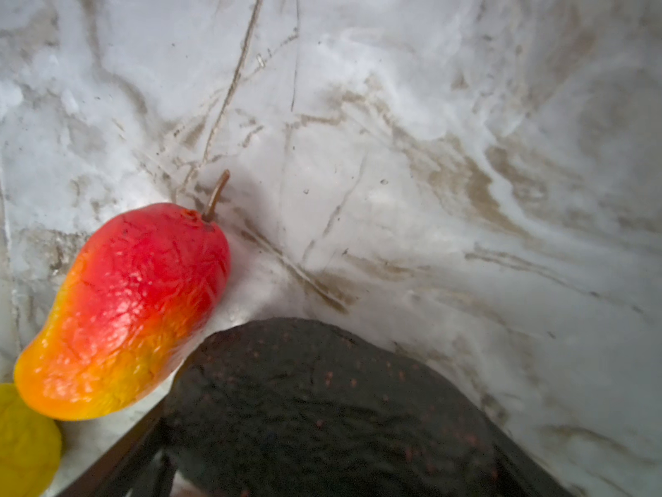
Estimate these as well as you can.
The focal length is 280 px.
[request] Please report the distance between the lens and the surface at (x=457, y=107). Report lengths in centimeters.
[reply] 9.7 centimeters
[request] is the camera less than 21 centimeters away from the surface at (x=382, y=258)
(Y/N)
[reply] Y
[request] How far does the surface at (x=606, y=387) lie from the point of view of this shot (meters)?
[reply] 0.096 meters
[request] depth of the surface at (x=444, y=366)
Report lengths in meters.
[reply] 0.103 meters
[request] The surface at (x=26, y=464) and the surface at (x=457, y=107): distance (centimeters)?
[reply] 21.4 centimeters
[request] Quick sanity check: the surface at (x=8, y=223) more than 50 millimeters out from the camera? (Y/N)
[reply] Y
